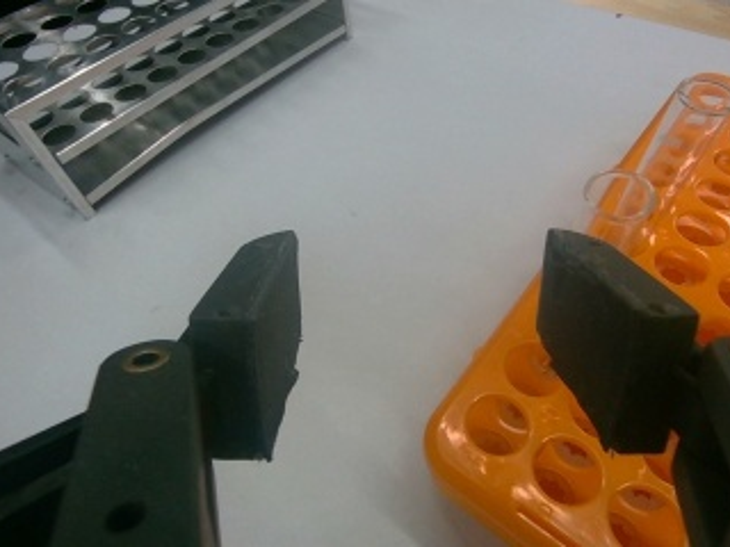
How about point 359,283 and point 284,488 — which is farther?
point 359,283

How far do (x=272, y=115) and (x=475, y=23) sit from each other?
0.183 m

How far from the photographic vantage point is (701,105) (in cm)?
22.6

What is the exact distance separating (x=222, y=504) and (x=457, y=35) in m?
0.358

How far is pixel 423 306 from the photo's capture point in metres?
0.233

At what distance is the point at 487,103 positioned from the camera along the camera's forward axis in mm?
324

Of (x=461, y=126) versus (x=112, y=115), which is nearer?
(x=112, y=115)

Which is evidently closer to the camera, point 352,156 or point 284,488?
point 284,488

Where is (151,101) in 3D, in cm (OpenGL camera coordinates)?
(-12.4, 10.1, -29.4)

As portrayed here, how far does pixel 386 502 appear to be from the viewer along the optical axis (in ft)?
0.597

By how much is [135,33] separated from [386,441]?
25.4 cm

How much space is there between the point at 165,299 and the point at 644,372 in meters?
0.229

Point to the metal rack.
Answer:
(119,78)

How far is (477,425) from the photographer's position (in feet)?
0.488

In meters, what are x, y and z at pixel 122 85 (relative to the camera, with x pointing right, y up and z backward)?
(-0.144, 0.112, -0.298)

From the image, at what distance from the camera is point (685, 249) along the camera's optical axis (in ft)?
0.575

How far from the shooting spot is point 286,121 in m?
0.335

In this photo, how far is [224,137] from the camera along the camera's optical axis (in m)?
0.332
